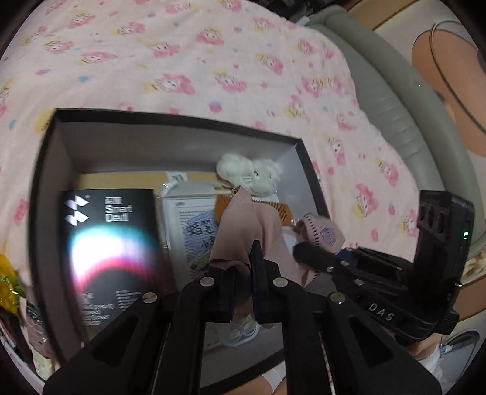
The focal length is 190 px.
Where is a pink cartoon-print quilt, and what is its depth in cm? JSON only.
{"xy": [182, 61], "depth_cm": 32.6}
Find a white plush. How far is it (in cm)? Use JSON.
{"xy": [252, 176], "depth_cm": 23.3}
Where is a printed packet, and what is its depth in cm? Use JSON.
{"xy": [194, 228], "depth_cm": 19.1}
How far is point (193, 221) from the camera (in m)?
0.193
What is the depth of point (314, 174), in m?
0.235
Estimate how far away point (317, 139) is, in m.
0.425
